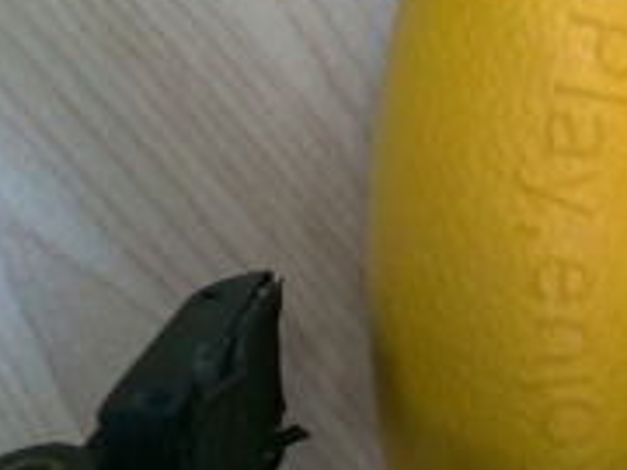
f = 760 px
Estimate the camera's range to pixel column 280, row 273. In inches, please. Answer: 4.7 inches
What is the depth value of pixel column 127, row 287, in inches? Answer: 4.8 inches
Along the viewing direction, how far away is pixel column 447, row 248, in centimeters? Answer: 8.1 centimeters
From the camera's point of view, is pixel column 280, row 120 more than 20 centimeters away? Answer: No
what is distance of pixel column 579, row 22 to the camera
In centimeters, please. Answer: 7.4 centimeters
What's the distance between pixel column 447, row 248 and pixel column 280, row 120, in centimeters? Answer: 4.7 centimeters
